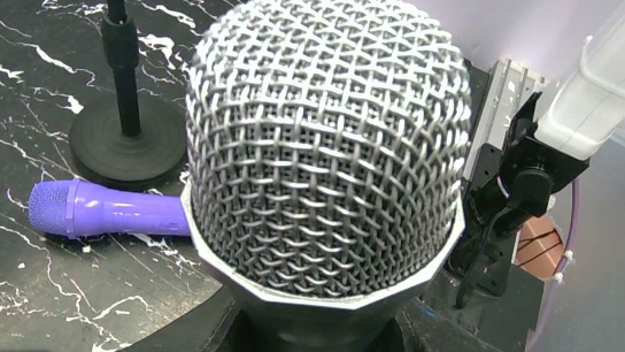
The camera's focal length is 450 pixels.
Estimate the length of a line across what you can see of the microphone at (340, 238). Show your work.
Real span ≈ 4.9 cm
Endpoints: (190, 230), (453, 245)
Span in pixels = √((453 - 190)² + (245 - 230)²) = 263 px
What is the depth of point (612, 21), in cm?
32.2
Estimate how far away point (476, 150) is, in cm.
57.8
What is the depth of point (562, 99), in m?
0.361
